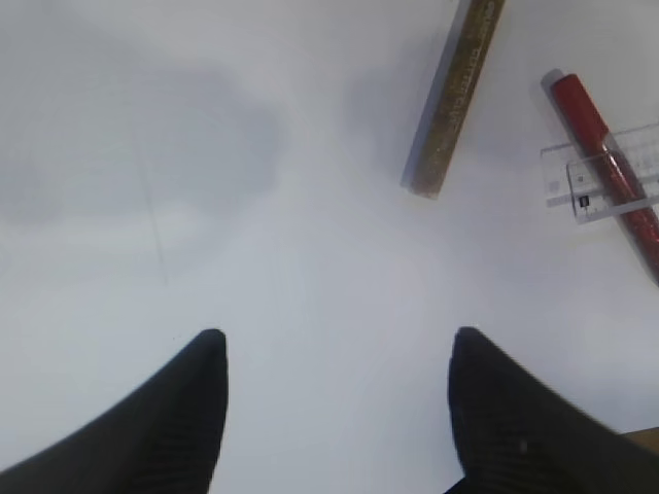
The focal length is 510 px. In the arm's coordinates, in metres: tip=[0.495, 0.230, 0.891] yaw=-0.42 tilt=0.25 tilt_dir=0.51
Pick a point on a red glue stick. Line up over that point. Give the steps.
Red glue stick: pixel (582, 108)
Where the gripper would land: (297, 252)
Offset right in the picture ~ 0.133 m
Offset up in the picture ~ 0.068 m
Picture right, in the arm's axes = (cos(yaw), sin(yaw)) = (cos(-0.42), sin(-0.42)) = (0.913, -0.408)
Picture up, in the arm's axes = (-sin(yaw), cos(yaw)) = (0.408, 0.913)
Move = offset right * picture right + offset up * picture up = 0.133 * (0.913, -0.408) + 0.068 * (0.408, 0.913) = (0.149, 0.008) m
Target = tip + move = (0.495, 0.230) + (0.149, 0.008) = (0.644, 0.238) m
Length of the move = sqrt(0.149**2 + 0.008**2) = 0.149 m
Lined up before moving (within 0.02 m)? 0.149 >= 0.02, so no
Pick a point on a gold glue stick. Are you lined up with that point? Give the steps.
Gold glue stick: pixel (459, 94)
Where the gripper would land: (297, 252)
Offset right in the picture ~ 0.073 m
Offset up in the picture ~ 0.074 m
Picture right, in the arm's axes = (cos(yaw), sin(yaw)) = (cos(-0.42), sin(-0.42)) = (0.913, -0.408)
Picture up, in the arm's axes = (-sin(yaw), cos(yaw)) = (0.408, 0.913)
Move = offset right * picture right + offset up * picture up = 0.073 * (0.913, -0.408) + 0.074 * (0.408, 0.913) = (0.097, 0.038) m
Target = tip + move = (0.495, 0.230) + (0.097, 0.038) = (0.592, 0.268) m
Length of the move = sqrt(0.097**2 + 0.038**2) = 0.104 m
Lined up (within 0.02 m)? 0.104 >= 0.02, so no
